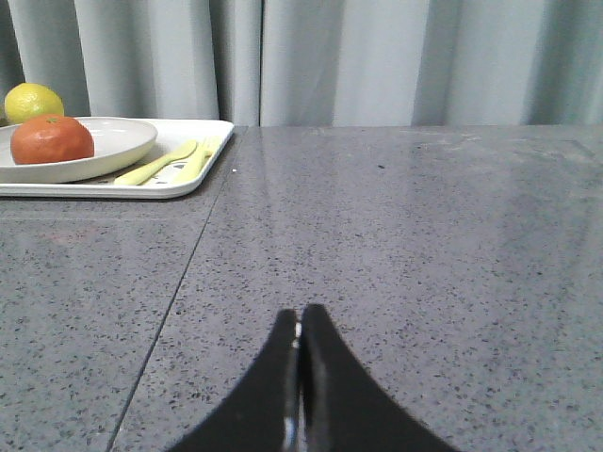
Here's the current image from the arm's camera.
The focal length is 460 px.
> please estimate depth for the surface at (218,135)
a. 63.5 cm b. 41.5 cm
a. 63.5 cm
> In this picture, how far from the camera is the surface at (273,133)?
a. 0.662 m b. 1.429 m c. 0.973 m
a. 0.662 m
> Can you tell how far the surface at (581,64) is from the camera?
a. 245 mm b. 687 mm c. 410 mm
b. 687 mm
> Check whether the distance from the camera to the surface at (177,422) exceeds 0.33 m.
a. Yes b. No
b. No
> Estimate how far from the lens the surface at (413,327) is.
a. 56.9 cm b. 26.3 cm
b. 26.3 cm
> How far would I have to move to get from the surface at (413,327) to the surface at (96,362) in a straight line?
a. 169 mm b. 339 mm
a. 169 mm
